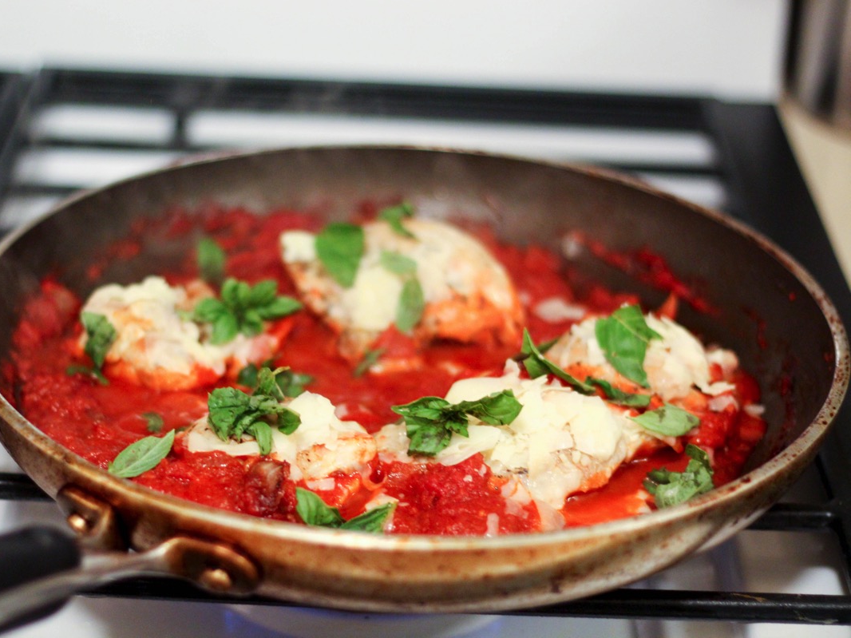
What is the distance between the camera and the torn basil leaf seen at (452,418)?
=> 43.1 centimeters
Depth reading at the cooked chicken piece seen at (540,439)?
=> 43.6 centimeters
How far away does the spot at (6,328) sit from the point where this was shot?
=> 47.8 centimeters
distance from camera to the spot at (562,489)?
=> 43.3 centimeters
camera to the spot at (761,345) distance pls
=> 49.3 centimeters
